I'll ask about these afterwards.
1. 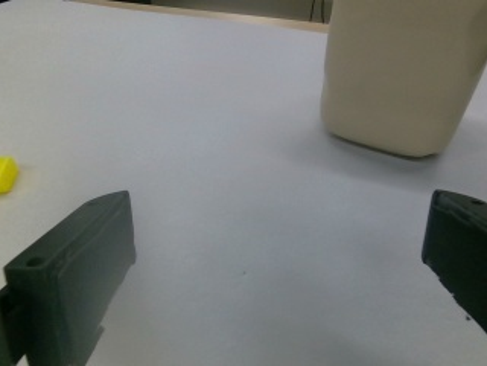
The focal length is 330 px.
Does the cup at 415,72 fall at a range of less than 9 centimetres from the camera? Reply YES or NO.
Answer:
NO
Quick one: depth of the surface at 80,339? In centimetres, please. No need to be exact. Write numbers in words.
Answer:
seven centimetres
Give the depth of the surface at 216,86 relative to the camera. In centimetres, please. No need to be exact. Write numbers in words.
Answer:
twenty-eight centimetres
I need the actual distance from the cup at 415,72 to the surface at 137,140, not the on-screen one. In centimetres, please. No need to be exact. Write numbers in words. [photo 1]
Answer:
seventeen centimetres
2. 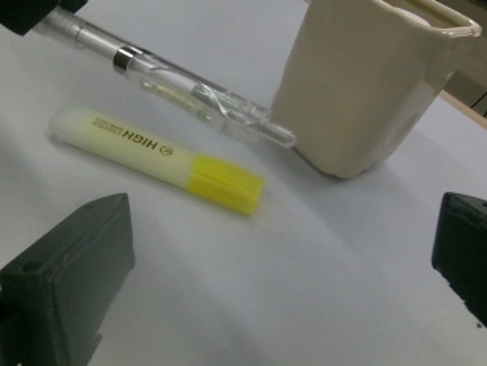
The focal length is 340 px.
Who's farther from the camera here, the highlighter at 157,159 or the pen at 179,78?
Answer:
the highlighter
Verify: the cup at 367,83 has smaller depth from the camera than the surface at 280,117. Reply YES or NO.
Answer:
YES
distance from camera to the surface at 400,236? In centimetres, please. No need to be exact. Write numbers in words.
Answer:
twenty-one centimetres
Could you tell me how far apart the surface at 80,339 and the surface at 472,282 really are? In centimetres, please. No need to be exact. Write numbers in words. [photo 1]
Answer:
nine centimetres
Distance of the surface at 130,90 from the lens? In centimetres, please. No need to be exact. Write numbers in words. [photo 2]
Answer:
twenty-four centimetres
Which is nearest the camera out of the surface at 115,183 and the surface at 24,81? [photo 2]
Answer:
the surface at 115,183
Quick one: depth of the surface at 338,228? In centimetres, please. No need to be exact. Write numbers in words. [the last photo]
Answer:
twenty centimetres
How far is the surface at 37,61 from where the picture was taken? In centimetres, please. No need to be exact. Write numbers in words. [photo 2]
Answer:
twenty-four centimetres
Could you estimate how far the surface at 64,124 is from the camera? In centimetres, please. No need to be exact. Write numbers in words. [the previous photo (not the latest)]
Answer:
twenty-five centimetres
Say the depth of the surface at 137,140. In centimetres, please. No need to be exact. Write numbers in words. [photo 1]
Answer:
twenty-three centimetres
